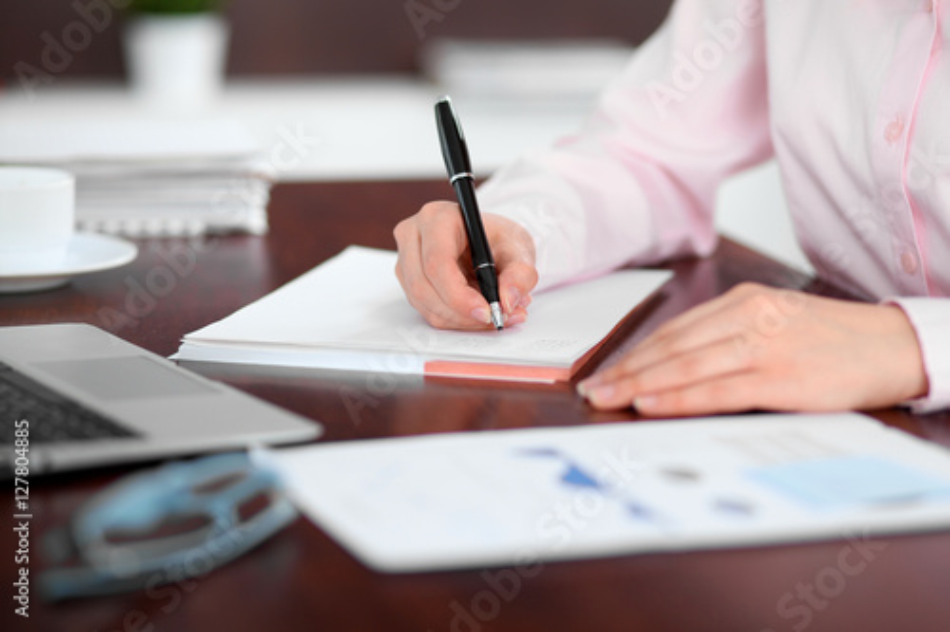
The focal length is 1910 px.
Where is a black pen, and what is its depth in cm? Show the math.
Pixel: (468, 204)
Edge pixels: (441, 97), (500, 327)
Size in pixels = sqrt((500 - 441)**2 + (327 - 97)**2) = 237 px
Real size ~ 12.7 cm
Depth = focal length * real size / size in pixels = 1910 * 12.7 / 237 = 102.4 cm
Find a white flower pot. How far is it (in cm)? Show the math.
Pixel: (177, 57)
Edge pixels: (128, 61), (225, 55)
Size in pixels = sqrt((225 - 128)**2 + (61 - 55)**2) = 97 px
Real size ~ 11.3 cm
Depth = focal length * real size / size in pixels = 1910 * 11.3 / 97 = 222.5 cm
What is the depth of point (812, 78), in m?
1.154
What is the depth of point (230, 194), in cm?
126.9
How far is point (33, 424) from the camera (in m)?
0.807
